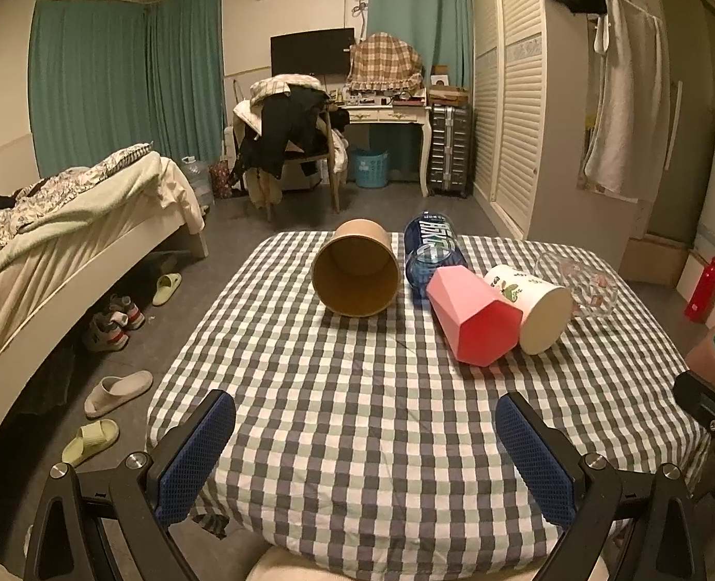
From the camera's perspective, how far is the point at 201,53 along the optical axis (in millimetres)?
2276

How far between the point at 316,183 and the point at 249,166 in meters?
0.83

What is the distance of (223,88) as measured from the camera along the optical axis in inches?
97.38

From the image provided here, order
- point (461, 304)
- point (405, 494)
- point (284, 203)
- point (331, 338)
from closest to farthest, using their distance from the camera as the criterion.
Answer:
point (405, 494) → point (461, 304) → point (331, 338) → point (284, 203)

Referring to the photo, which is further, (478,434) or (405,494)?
(478,434)

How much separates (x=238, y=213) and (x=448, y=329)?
2.25 m

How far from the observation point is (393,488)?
0.571 ft

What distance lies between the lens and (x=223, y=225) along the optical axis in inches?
80.58

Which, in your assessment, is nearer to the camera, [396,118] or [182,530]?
[182,530]

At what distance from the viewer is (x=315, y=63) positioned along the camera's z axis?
7.219 feet

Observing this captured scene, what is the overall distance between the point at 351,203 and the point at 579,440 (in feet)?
7.19

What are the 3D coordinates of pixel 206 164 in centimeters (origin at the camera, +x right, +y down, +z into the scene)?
(-134.1, -113.0, 244.8)

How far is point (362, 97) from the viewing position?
2190 millimetres

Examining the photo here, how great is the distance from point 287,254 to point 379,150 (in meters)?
2.35

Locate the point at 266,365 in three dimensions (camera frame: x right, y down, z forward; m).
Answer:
(-0.082, 0.067, 0.273)

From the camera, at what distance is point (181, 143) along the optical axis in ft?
9.27

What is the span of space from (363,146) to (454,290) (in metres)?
2.58

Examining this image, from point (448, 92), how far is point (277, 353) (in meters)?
2.30

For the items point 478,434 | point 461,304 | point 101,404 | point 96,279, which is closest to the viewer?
point 478,434

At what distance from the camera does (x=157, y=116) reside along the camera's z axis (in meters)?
2.61

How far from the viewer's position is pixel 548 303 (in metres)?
0.24

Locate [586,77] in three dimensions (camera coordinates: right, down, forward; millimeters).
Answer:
(920, -889, 821)

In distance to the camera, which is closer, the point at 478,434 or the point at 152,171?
the point at 478,434
